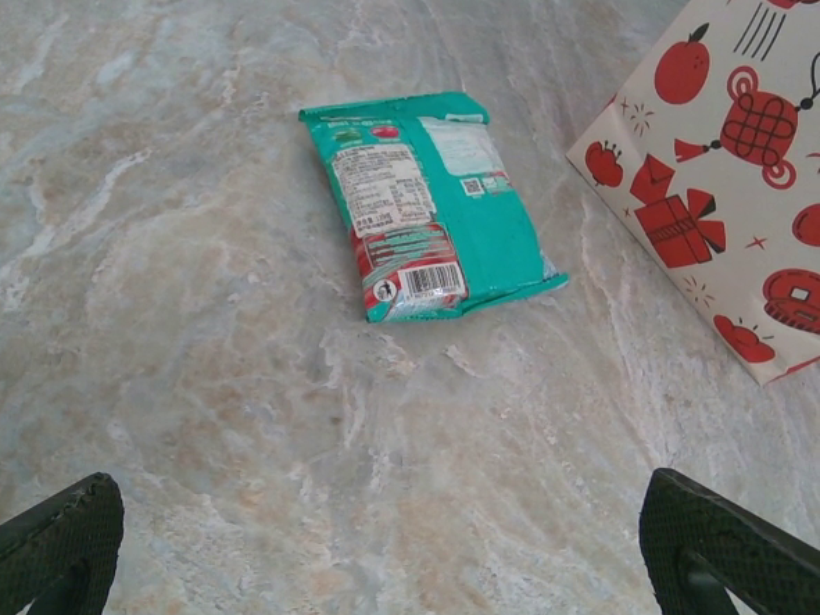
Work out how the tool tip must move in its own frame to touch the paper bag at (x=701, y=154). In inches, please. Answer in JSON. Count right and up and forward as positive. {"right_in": 7.2, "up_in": 0.5, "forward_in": 9.7}
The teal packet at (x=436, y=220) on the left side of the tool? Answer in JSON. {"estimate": false}
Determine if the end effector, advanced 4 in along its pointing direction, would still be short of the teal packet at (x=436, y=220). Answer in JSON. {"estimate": true}
